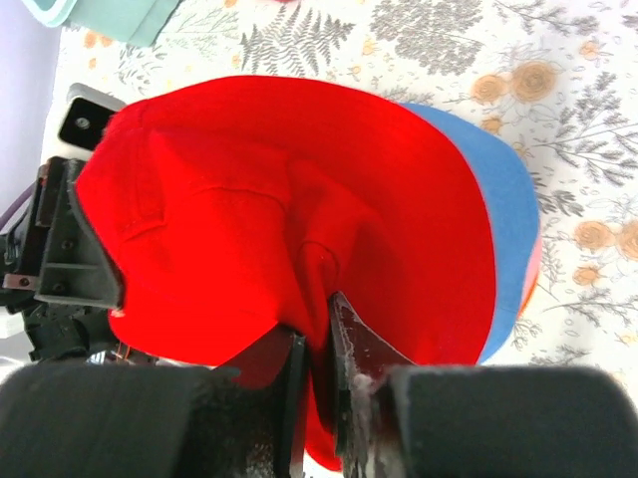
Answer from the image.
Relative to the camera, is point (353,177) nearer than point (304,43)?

Yes

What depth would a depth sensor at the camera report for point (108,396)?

3.3 cm

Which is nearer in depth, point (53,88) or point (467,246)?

Point (467,246)

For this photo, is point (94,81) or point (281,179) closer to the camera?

Point (281,179)

